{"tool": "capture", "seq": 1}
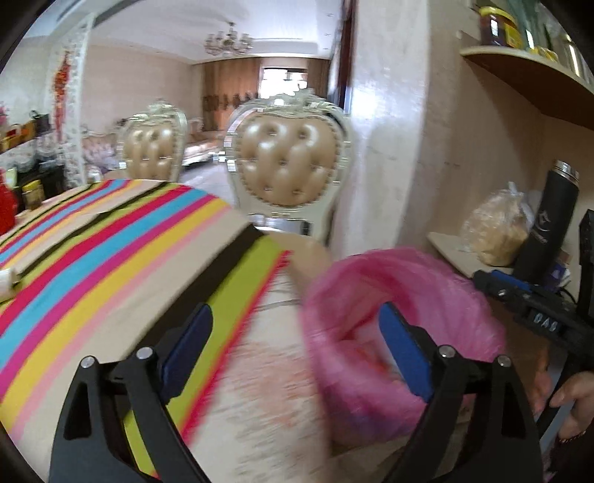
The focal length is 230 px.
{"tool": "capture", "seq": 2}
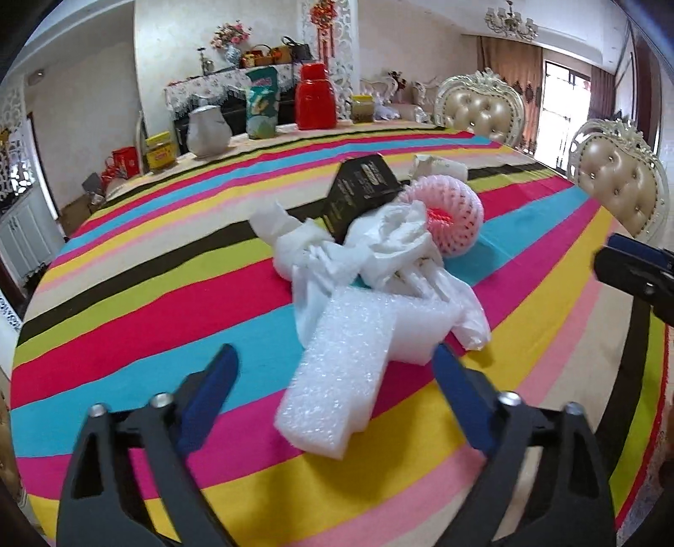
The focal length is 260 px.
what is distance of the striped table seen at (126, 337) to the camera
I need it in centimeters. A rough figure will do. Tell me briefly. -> Roughly 17 cm from the viewpoint.
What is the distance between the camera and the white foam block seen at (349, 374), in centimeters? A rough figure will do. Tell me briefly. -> Maybe 10 cm.
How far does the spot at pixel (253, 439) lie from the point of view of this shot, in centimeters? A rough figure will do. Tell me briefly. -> Approximately 12 cm.
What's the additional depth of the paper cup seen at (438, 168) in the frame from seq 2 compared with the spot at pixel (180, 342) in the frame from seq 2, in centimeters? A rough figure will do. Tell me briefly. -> It's 17 cm deeper.
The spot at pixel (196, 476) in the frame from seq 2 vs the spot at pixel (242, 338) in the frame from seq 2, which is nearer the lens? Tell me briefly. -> The spot at pixel (196, 476) in the frame from seq 2, it seems.
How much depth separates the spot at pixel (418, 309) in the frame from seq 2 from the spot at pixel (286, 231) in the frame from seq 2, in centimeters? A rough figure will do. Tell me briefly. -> The spot at pixel (286, 231) in the frame from seq 2 is 7 cm farther back.
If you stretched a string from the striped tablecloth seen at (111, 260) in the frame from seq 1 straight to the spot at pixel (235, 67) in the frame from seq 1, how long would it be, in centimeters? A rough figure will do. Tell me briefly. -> roughly 574 cm
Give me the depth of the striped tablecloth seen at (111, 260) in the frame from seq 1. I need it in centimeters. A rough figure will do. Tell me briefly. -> 28 cm.
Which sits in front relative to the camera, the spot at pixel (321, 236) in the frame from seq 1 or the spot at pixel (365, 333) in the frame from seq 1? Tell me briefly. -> The spot at pixel (365, 333) in the frame from seq 1 sits closer.
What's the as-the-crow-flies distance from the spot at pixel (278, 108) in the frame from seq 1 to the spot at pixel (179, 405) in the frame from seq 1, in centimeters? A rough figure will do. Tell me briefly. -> Roughly 100 cm.
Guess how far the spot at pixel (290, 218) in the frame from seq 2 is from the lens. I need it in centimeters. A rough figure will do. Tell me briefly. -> 21 cm.
